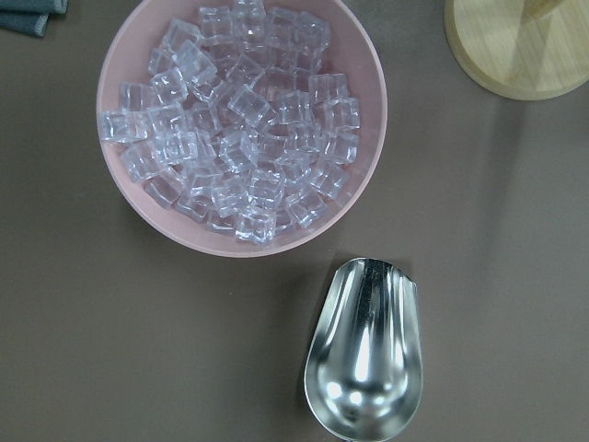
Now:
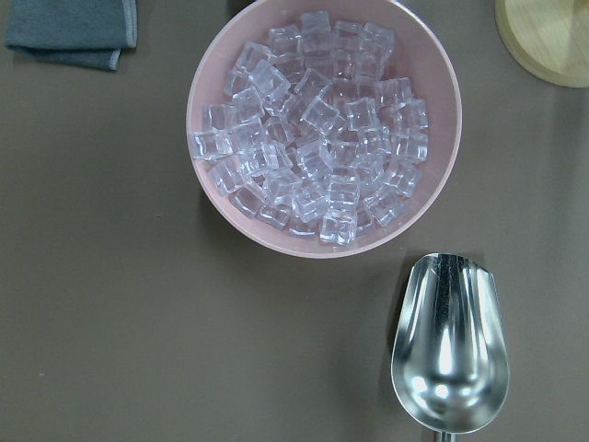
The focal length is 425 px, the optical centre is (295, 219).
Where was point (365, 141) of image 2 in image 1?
[296, 136]
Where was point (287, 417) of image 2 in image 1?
[201, 415]
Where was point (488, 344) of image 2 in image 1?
[405, 354]
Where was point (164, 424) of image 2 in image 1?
[72, 415]
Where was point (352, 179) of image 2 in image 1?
[276, 175]
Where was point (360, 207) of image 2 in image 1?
[282, 205]
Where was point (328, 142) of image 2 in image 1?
[257, 134]
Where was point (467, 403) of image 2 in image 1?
[380, 412]
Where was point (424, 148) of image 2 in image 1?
[354, 150]
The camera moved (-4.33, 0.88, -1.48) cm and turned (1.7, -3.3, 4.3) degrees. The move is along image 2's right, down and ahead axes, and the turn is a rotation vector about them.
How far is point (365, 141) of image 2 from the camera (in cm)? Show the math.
In image 1: (296, 136)
Lens distortion: small
Corrected for the turn = (296, 136) rotated by (-1.7, 3.3, -4.3) degrees = (315, 148)
Parallax in x = 315 - 365 = -50 px
Pixels from centre = 315 - 295 = 20 px
Depth = (focal length * move right - pixels from centre * move ahead) / parallax = (425 * (-4.33) - 20 * (-1.48)) / (-50) = (-1840.25 - (-29.6)) / (-50) = -1810.65 / (-50) = 36.2 cm
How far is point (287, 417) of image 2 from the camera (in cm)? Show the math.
In image 1: (201, 415)
Lens distortion: small
Corrected for the turn = (201, 415) rotated by (-1.7, 3.3, -4.3) degrees = (241, 434)
Parallax in x = 241 - 287 = -46 px
Pixels from centre = 241 - 295 = -54 px
Depth = (focal length * move right - pixels from centre * move ahead) / parallax = (425 * (-4.33) - (-54) * (-1.48)) / (-46) = (-1840.25 - 79.92) / (-46) = -1920.17 / (-46) = 41.7 cm
